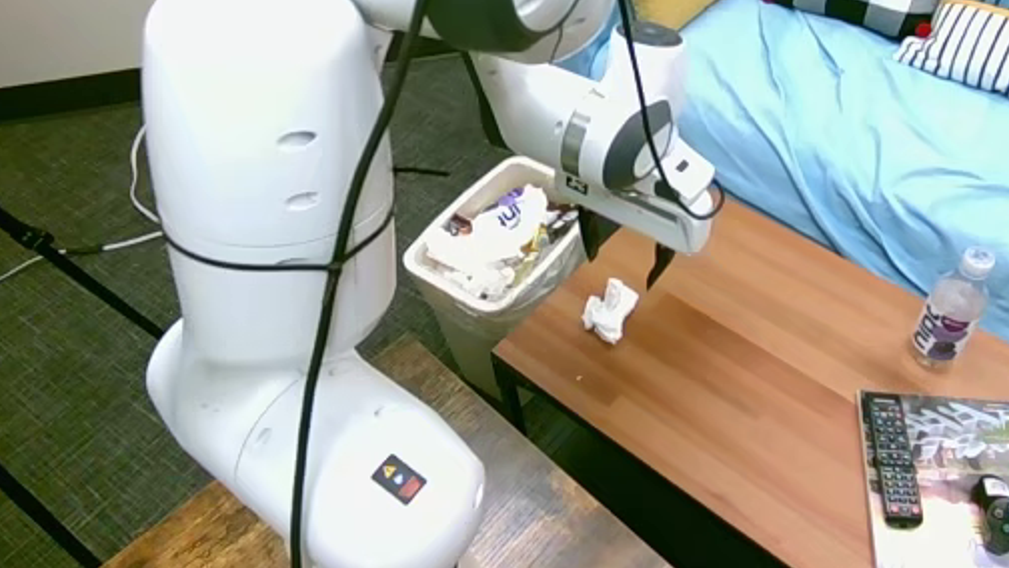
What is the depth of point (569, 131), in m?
0.740
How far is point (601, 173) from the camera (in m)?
0.743
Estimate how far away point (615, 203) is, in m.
0.927
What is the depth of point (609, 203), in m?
0.933
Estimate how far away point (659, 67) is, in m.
0.765
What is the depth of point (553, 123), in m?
0.747
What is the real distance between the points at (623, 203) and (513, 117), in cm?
21.1
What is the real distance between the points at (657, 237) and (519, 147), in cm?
22.3
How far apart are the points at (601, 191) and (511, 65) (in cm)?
26.0
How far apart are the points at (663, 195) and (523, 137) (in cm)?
17.8
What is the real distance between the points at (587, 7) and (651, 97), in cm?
23.5
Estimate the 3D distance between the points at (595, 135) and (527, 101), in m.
0.080
